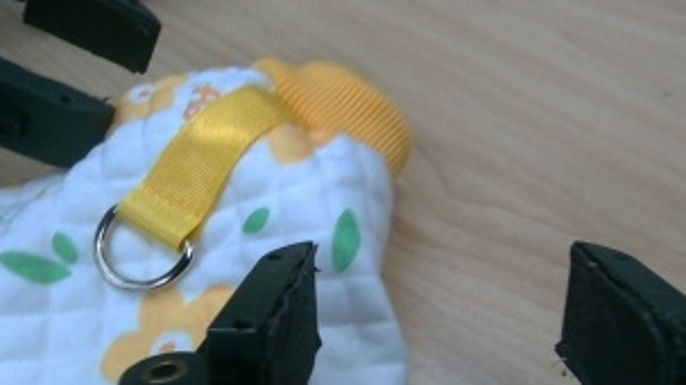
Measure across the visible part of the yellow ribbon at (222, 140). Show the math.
Physical size ~ 4.6 cm
Edge pixels: (146, 232), (264, 91)
Apparent size = sqrt((264 - 146)**2 + (232 - 91)**2) = 184 px
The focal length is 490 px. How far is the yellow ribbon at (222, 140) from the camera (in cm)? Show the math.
Depth = focal length * physical size / apparent size = 490 * 4.6 / 184 = 12.2 cm
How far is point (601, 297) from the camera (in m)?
0.09
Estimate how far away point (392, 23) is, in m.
0.24
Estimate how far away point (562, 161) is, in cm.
18.4
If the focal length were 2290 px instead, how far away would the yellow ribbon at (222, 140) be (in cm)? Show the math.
Depth = focal length * physical size / apparent size = 2290 * 4.6 / 184 = 57.2 cm
